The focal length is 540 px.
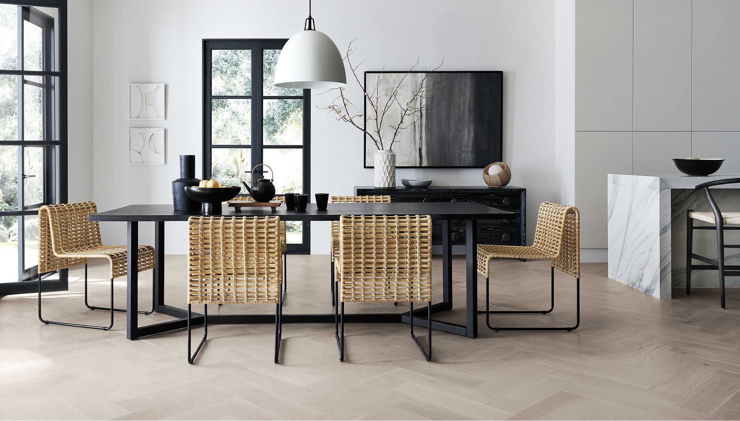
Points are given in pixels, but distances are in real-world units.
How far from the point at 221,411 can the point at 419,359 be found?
104 centimetres

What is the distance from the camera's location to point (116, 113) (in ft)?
20.0

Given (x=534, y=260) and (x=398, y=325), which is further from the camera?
(x=534, y=260)

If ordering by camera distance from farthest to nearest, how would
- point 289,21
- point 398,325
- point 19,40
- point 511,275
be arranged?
1. point 289,21
2. point 511,275
3. point 19,40
4. point 398,325

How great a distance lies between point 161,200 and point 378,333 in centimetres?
398

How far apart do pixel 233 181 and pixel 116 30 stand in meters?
2.14

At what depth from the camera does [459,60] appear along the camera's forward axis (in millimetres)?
6172

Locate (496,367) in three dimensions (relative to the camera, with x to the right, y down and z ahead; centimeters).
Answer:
(62, 77, 261)

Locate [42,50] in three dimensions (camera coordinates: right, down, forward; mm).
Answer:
(-2586, -1266, 4230)

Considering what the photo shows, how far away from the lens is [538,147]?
623 cm

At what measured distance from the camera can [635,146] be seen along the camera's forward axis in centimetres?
560

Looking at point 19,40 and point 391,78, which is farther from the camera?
point 391,78

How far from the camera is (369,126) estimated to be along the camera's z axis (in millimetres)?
6219

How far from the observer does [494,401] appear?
87.3 inches

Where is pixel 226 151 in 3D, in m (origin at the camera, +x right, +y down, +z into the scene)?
(-1.66, -0.69, 6.22)

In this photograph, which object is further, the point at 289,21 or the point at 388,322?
the point at 289,21

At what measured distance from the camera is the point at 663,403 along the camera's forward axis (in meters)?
2.20

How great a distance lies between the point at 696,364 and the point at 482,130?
155 inches

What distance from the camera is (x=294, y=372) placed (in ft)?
8.32

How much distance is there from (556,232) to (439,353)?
112 cm

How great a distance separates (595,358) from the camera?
274 centimetres

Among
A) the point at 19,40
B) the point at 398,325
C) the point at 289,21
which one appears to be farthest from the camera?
the point at 289,21

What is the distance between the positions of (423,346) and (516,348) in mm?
505
